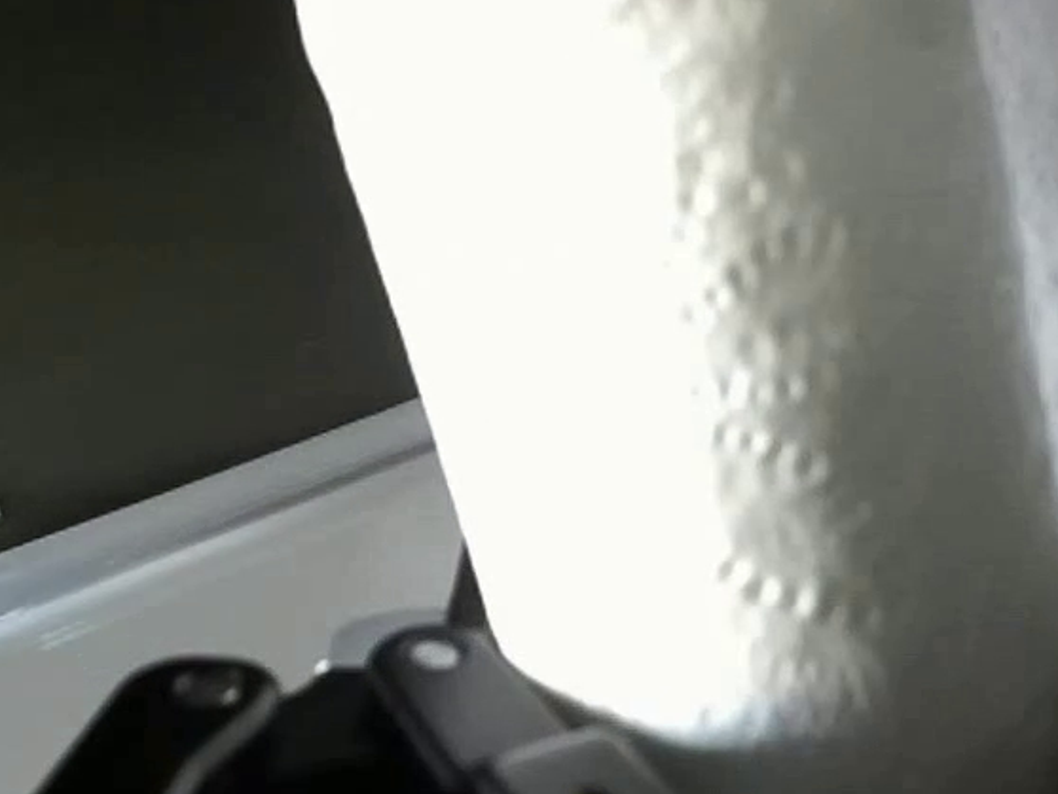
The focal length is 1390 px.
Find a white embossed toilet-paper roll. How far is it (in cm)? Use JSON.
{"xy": [647, 63], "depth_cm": 11.1}
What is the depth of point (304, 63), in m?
0.605
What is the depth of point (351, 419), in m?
0.612
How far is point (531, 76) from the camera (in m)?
0.115
